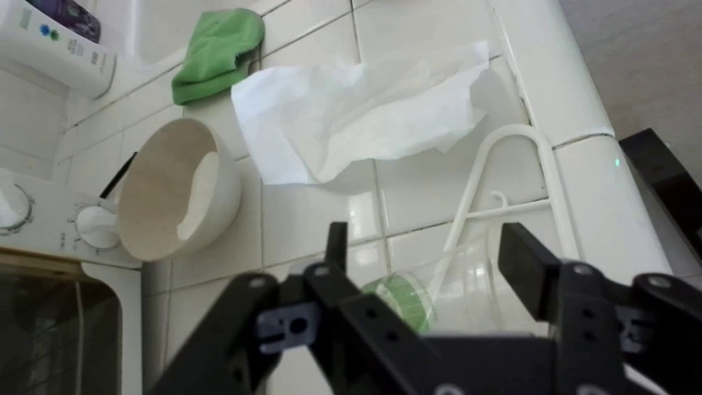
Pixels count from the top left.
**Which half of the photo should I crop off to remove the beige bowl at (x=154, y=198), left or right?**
left

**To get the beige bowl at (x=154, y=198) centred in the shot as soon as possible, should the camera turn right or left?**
left

